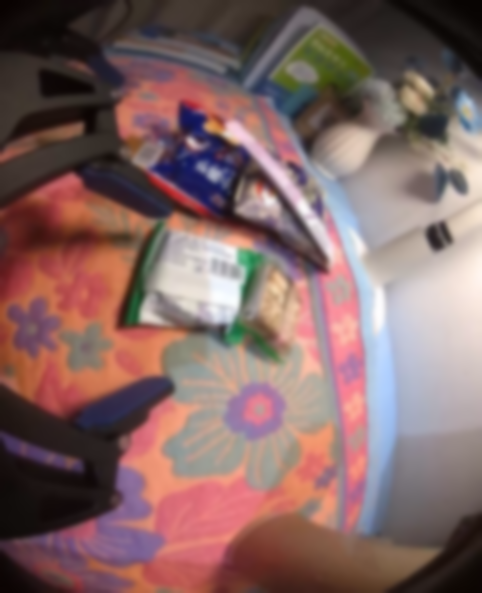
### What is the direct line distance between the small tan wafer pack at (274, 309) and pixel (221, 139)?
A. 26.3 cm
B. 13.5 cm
B

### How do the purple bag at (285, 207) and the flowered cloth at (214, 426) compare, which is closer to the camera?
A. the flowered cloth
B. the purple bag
A

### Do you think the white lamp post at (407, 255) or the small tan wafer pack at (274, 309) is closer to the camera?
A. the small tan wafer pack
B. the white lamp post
A

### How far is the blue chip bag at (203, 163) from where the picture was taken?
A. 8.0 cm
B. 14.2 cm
B

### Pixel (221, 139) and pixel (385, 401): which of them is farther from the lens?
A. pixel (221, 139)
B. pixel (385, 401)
B

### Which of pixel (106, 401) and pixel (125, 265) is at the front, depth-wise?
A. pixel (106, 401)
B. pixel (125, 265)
A

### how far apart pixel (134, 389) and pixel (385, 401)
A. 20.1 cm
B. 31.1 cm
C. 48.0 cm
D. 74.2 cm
B

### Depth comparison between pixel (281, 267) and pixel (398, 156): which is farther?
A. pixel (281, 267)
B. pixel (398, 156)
B

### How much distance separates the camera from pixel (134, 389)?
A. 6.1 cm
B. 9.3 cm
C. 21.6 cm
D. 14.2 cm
B

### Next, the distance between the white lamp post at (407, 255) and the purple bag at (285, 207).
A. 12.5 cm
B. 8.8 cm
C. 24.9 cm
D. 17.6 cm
D

